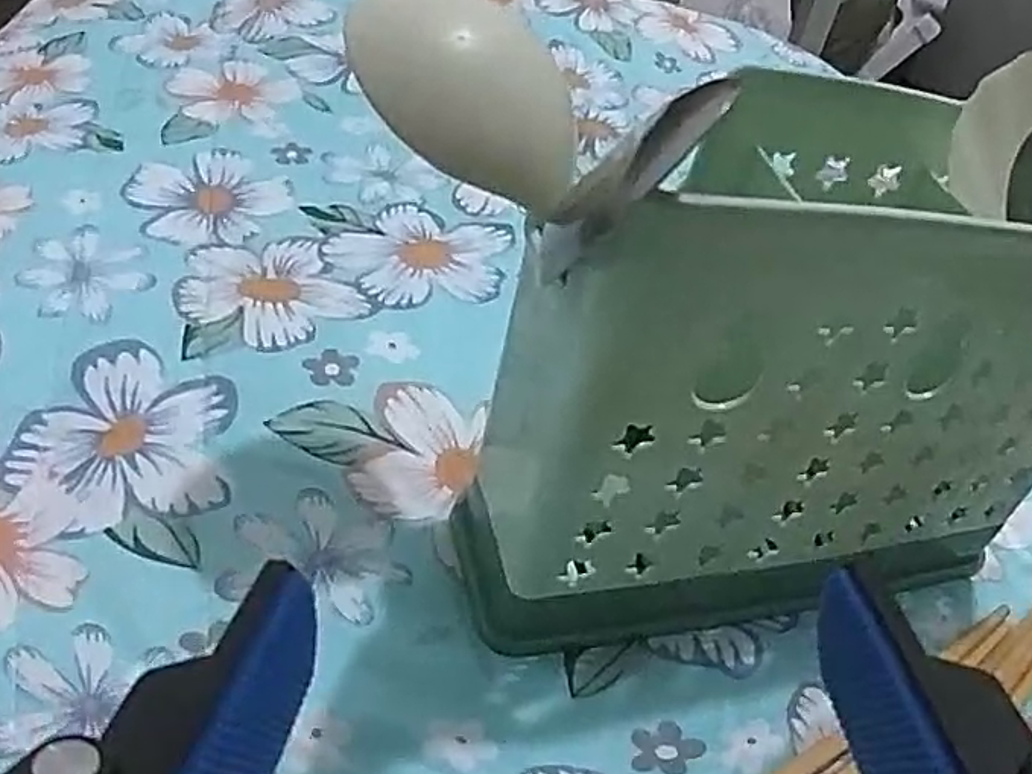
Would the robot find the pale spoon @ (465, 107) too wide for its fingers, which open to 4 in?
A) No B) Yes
A
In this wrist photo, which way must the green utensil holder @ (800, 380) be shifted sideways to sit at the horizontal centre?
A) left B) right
A
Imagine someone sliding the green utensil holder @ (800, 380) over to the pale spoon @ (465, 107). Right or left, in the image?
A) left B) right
A
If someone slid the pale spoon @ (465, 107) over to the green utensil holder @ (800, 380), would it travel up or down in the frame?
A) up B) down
B
